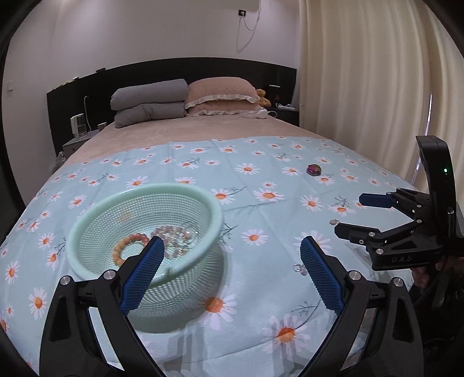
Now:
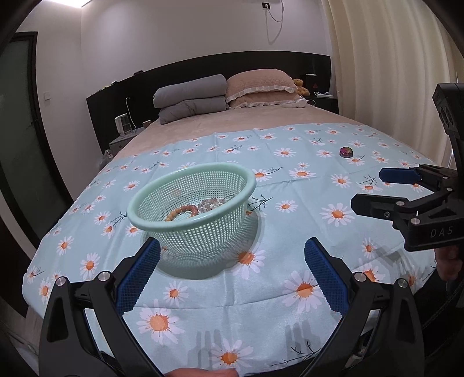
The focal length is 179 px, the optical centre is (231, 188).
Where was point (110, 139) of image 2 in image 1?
[64, 141]
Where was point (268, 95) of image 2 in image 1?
[228, 104]
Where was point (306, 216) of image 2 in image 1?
[278, 249]
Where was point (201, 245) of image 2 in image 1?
[160, 297]
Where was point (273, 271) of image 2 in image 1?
[247, 318]
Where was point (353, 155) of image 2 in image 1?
[322, 173]
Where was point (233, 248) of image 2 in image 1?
[197, 294]
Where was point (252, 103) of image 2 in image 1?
[211, 111]
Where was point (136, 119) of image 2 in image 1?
[92, 120]
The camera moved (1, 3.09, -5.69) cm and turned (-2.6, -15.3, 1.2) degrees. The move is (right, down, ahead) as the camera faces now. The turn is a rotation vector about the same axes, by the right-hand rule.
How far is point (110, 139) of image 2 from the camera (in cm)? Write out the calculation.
In image 1: (64, 141)
Lens distortion: too large to triangulate
Depth by eye ~ 176.3 cm
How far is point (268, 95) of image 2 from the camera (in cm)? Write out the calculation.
In image 1: (228, 104)
Lens distortion: too large to triangulate
Depth by eye ~ 140.6 cm
